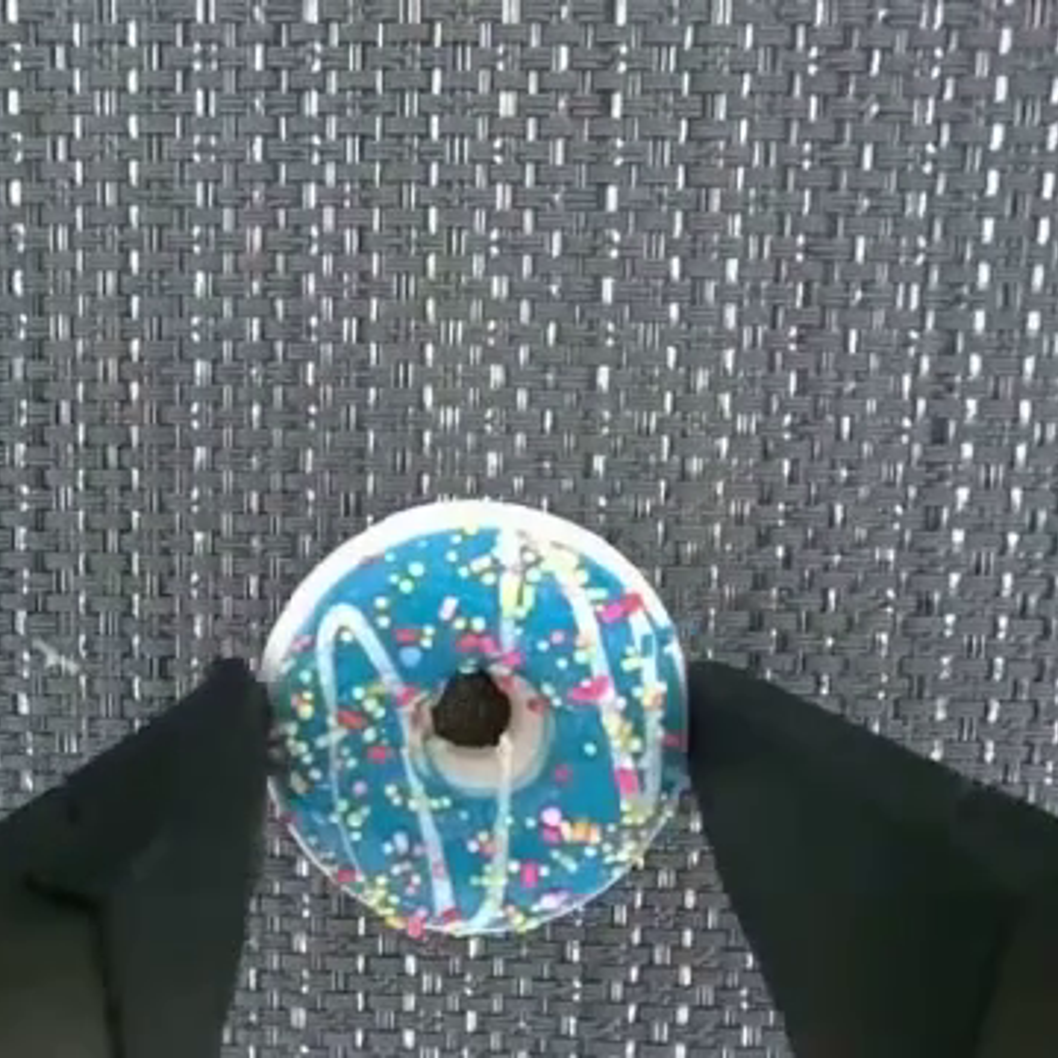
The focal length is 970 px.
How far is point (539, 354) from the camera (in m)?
0.111
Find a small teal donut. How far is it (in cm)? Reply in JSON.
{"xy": [474, 836], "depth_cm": 10.2}
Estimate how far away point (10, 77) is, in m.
0.109
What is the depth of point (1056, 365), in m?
0.110
